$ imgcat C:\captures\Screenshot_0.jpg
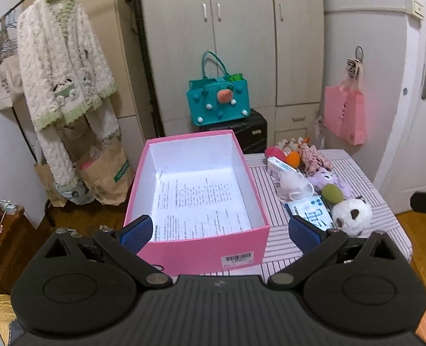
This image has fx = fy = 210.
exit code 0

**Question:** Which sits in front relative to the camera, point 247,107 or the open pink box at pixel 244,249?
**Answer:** The open pink box at pixel 244,249

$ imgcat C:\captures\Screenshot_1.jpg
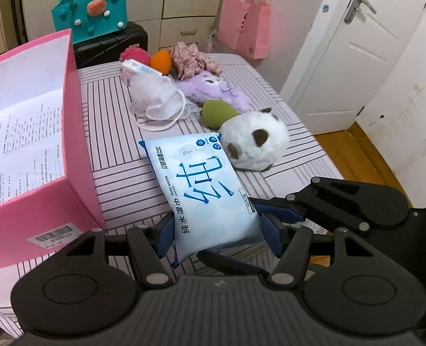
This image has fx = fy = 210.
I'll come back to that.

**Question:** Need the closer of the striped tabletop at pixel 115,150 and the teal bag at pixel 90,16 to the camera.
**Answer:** The striped tabletop

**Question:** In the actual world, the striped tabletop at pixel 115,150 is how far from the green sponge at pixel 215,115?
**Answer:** 0.135 metres

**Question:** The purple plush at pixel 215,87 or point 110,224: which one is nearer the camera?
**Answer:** Point 110,224

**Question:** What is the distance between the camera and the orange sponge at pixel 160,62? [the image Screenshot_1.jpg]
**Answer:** 0.313 metres

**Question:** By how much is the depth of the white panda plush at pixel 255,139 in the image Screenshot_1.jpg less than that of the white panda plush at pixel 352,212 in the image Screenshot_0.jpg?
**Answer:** 0.092 metres

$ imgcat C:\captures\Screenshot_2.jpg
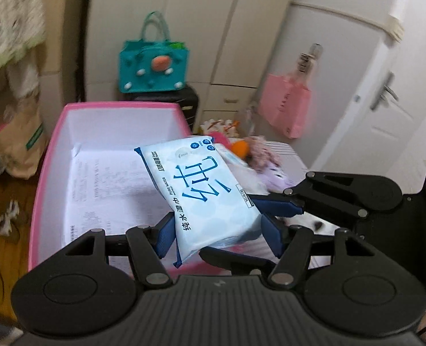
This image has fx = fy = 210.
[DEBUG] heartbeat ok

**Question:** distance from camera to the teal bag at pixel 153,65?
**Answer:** 0.733 metres

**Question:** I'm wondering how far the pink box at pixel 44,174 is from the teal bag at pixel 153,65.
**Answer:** 0.692 metres

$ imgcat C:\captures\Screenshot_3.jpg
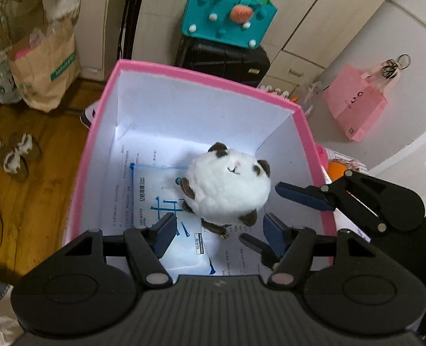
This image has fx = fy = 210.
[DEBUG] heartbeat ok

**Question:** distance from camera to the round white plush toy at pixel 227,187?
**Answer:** 0.162 metres

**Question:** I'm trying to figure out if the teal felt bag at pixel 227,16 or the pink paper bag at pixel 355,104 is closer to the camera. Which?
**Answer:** The teal felt bag

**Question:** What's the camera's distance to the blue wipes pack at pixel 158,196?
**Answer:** 0.206 metres

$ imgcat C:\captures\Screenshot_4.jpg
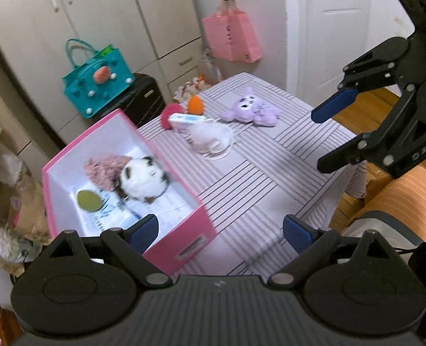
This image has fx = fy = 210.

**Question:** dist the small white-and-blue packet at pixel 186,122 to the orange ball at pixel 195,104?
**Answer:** 0.062 metres

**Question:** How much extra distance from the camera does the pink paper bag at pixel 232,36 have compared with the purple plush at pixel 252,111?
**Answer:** 0.474 metres

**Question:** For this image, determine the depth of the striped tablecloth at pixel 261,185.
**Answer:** 0.342 metres

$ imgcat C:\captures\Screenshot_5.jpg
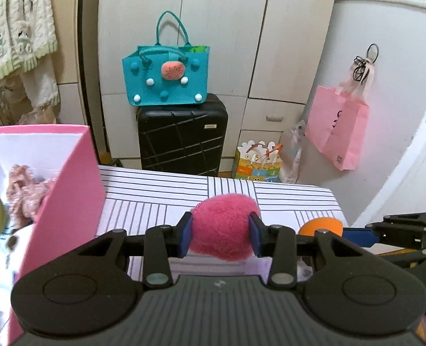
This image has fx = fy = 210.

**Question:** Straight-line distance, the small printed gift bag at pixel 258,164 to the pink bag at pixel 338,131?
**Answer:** 0.464 metres

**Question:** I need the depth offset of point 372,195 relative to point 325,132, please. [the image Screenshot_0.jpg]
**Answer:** -0.798 metres

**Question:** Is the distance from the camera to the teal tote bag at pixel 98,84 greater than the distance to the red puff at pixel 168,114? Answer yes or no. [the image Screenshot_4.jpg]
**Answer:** Yes

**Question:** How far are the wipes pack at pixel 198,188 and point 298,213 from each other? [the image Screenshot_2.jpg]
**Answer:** 0.084 metres

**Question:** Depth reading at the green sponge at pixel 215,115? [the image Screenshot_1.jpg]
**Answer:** 0.269 metres

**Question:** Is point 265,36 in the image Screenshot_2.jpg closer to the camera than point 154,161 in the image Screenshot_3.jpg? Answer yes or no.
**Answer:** No

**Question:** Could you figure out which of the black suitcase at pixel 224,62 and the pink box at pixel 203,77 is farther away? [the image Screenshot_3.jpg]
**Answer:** The black suitcase

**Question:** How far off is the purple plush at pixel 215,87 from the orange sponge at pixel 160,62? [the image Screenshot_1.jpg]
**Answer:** 0.114 metres

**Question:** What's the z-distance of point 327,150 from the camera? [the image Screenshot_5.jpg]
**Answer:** 0.743 metres

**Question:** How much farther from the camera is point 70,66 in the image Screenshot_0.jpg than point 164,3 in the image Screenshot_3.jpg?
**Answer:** 0.092 metres

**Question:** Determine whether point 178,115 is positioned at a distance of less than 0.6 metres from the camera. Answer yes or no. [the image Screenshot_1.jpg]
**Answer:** Yes

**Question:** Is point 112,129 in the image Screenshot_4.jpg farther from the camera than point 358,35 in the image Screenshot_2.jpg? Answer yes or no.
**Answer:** No

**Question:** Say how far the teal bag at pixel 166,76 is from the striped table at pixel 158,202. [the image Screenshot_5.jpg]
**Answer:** 0.513 metres

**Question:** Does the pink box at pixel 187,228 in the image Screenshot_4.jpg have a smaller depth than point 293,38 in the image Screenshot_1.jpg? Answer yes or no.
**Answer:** Yes

